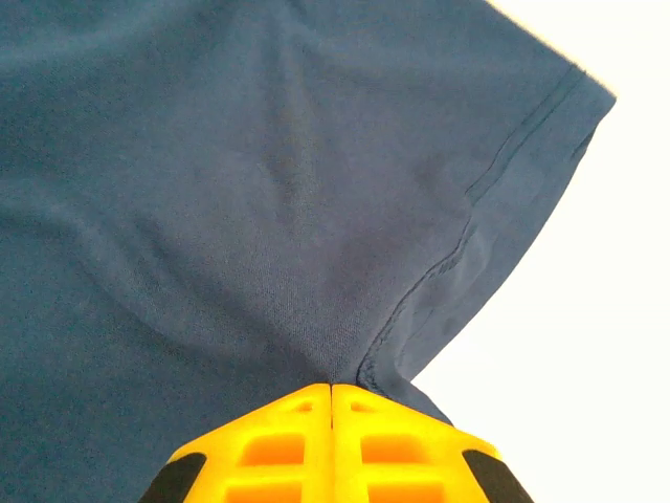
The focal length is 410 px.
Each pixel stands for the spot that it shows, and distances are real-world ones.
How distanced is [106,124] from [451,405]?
16.9 centimetres

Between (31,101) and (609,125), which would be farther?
(609,125)

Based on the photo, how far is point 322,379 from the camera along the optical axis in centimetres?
14.0

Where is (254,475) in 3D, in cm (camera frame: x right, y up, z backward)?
(-1.1, -3.2, -5.8)

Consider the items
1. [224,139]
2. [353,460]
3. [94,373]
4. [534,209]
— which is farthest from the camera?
[534,209]

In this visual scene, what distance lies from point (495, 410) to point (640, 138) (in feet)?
0.505

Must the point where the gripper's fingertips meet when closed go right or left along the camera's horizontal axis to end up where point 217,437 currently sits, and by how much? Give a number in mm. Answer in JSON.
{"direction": "left", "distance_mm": 19}

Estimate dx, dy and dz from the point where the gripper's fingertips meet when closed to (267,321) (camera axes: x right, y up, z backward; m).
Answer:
(-0.022, 0.012, -0.049)

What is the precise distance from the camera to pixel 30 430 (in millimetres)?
126

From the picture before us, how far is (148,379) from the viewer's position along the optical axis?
13.6 cm

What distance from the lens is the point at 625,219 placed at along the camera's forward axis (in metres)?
0.194

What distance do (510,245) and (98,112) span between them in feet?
0.558

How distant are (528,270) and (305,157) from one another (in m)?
0.107

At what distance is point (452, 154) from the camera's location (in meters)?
0.173

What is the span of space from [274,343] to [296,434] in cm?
7.3

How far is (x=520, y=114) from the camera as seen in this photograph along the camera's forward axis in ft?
0.611

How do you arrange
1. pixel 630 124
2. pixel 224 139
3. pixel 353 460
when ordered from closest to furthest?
1. pixel 353 460
2. pixel 224 139
3. pixel 630 124

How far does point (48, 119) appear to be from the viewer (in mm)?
143

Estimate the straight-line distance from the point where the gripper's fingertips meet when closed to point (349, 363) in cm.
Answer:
4.9

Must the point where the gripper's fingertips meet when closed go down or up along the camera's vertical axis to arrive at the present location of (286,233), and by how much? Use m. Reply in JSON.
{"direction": "up", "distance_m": 0.042}

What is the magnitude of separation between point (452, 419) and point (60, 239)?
0.517 ft

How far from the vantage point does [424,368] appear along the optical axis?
16.1 centimetres

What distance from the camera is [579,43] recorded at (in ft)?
0.664

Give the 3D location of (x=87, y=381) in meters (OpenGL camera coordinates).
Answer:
(-0.078, -0.042, -0.131)

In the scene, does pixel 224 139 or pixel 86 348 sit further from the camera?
pixel 224 139

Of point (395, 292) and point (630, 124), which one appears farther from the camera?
point (630, 124)

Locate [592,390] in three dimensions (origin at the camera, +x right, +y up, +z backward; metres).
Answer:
(0.115, -0.060, -0.178)
